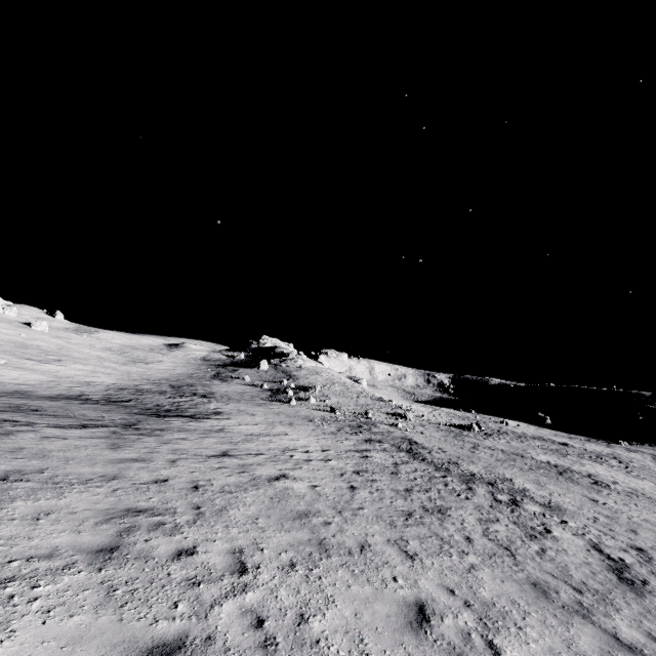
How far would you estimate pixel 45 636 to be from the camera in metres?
3.49

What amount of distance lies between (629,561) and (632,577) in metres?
1.80

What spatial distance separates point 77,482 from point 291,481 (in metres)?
6.61

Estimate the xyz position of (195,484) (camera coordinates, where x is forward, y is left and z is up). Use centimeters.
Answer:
(960, 389, -458)

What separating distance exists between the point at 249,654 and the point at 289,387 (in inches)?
2461

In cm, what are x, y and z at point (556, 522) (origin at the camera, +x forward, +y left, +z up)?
(1377, -958, -816)

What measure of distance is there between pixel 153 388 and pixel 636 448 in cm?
9110

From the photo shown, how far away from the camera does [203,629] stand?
13.4 ft

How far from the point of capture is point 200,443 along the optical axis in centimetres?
1555

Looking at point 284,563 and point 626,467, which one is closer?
point 284,563

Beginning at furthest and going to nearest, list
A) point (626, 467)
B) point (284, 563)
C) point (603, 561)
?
point (626, 467) > point (603, 561) > point (284, 563)

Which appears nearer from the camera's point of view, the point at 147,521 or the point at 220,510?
the point at 147,521

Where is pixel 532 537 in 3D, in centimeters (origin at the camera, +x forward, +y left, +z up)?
(1128, -703, -721)

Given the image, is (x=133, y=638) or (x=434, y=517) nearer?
(x=133, y=638)

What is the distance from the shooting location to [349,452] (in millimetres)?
21062

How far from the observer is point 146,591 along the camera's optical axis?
179 inches

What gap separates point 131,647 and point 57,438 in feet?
35.0

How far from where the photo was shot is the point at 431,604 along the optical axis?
589 cm

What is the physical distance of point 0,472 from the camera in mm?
7453

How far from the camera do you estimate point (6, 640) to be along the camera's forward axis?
333cm

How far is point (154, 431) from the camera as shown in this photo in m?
16.5

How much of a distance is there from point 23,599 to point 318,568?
4.43 metres

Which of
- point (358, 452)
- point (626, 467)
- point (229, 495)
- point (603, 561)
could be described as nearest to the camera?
point (229, 495)
